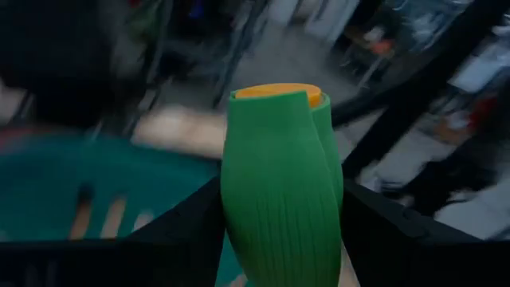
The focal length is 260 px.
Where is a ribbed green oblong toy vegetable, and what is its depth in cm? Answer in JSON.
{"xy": [279, 191], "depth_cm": 7.5}
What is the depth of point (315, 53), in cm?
524.9
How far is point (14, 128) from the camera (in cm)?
28.5
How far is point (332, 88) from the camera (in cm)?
427.0
